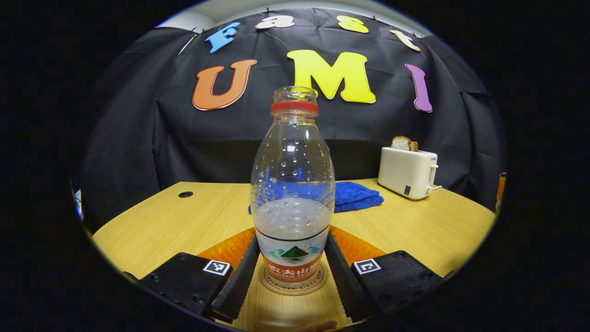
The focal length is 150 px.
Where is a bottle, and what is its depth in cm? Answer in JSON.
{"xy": [293, 183], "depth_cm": 8.3}
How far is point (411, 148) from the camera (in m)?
0.343
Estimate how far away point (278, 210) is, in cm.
8.4
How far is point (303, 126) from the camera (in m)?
0.088
